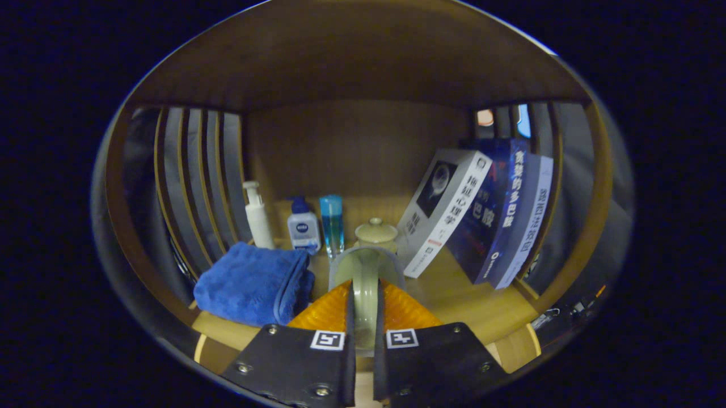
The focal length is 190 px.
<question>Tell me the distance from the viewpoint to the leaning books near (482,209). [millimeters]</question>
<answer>254 mm</answer>
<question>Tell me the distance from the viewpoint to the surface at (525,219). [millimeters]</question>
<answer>184 mm</answer>
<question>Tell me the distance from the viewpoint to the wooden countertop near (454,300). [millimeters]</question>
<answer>229 mm</answer>
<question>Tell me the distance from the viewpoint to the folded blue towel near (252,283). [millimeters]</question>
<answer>190 mm</answer>
